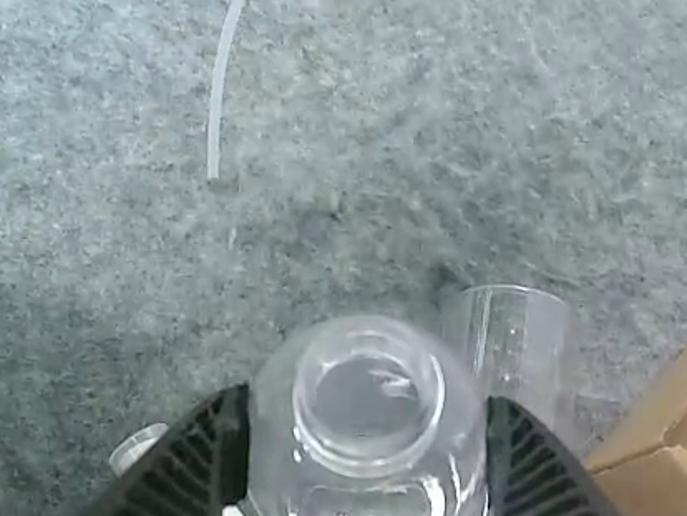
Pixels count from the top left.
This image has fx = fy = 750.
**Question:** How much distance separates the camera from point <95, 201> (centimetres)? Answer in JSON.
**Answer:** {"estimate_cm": 24.1}

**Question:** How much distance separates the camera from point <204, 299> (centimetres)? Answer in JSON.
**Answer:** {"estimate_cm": 23.3}

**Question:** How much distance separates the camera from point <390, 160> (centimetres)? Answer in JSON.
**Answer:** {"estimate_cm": 26.9}

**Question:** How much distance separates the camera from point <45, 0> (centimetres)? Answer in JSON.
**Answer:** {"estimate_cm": 26.9}

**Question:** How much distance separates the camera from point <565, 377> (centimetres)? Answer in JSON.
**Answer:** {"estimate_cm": 24.5}

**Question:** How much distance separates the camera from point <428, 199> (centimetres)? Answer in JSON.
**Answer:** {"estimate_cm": 26.5}

